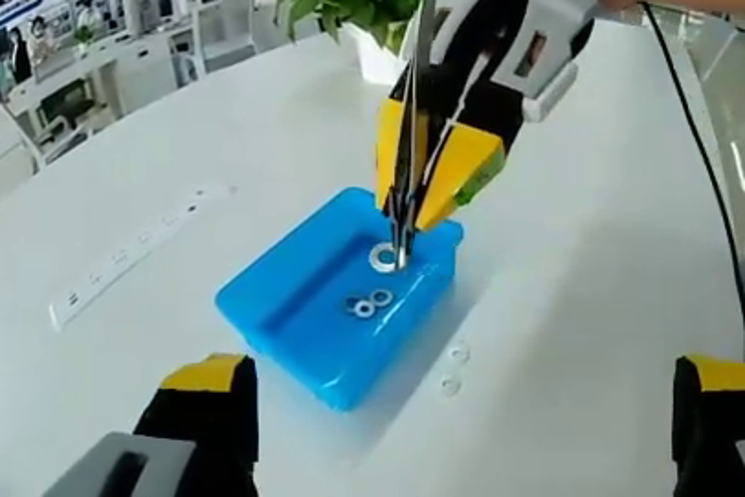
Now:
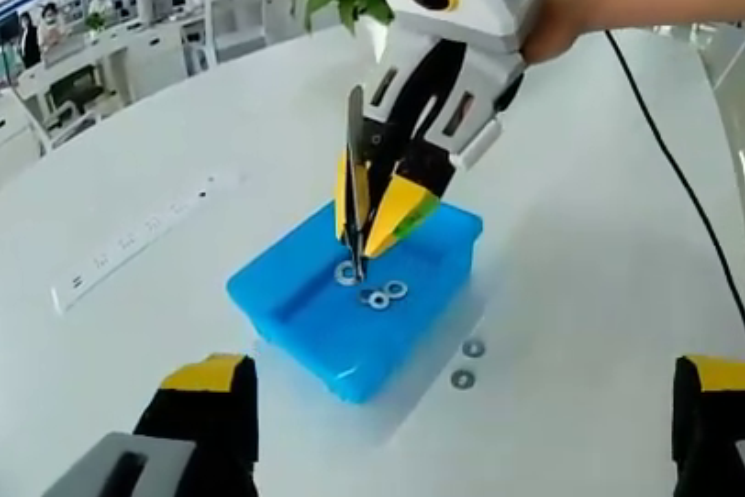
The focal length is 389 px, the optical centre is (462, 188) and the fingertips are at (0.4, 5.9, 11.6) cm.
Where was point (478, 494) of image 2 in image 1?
out of view
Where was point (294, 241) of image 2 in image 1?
[282, 250]
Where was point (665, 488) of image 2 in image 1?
[655, 489]
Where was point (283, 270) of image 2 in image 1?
[271, 281]
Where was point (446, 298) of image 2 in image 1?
[431, 305]
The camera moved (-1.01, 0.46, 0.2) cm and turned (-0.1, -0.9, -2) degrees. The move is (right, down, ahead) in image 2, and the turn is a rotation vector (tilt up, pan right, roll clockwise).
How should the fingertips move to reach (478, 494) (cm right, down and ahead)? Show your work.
In image 1: out of view, so can't triangulate
Depth by eye ≈ 17.2 cm
Right of the camera ≈ 0.9 cm
Down from the camera ≈ 17.5 cm
Offset = (right, down, depth) - fingertips = (0.9, 17.5, 17.2) - (0.4, 5.9, 11.6) = (0.5, 11.6, 5.6) cm
Would the fingertips close on that exact spot? no
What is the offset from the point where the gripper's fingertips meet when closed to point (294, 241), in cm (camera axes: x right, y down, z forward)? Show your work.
In image 1: (282, 250)
Lens distortion: too large to triangulate
Depth by eye ≈ 27.8 cm
Right of the camera ≈ -12.9 cm
Down from the camera ≈ 4.0 cm
Offset = (right, down, depth) - fingertips = (-12.9, 4.0, 27.8) - (0.4, 5.9, 11.6) = (-13.3, -1.9, 16.2) cm
Would the fingertips close on that exact spot? no
